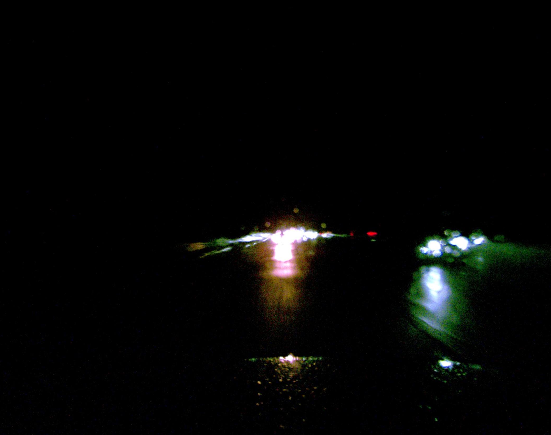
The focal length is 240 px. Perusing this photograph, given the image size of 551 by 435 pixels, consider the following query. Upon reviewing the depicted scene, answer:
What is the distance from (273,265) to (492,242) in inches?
622

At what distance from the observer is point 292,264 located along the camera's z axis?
12.2m

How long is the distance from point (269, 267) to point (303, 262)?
2.30 m

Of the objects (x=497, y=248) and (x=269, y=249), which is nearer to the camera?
(x=497, y=248)

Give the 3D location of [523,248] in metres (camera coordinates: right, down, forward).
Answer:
(14.95, 1.85, 13.96)

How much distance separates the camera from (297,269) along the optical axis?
420 inches

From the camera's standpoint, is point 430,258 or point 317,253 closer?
point 430,258

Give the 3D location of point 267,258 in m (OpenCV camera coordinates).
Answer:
(-0.54, 2.61, 15.07)

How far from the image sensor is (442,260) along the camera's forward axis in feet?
39.2

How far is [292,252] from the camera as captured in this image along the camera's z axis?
1903 centimetres

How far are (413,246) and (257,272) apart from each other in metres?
8.77

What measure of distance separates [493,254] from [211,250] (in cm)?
1997

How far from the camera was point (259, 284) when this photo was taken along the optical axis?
25.6 feet

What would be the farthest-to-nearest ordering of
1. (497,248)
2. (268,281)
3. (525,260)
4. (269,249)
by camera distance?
1. (269,249)
2. (497,248)
3. (525,260)
4. (268,281)

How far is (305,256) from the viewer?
1595 cm

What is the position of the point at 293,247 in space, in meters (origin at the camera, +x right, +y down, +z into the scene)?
(1.83, 3.18, 25.07)

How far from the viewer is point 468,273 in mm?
8319

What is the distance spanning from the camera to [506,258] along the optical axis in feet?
38.7

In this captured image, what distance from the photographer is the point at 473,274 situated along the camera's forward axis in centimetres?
827

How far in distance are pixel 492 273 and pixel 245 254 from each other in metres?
14.5

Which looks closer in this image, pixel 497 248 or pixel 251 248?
pixel 497 248

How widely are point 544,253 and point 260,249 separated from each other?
19209 millimetres

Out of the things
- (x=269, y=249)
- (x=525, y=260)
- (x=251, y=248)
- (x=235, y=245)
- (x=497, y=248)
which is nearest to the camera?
(x=525, y=260)
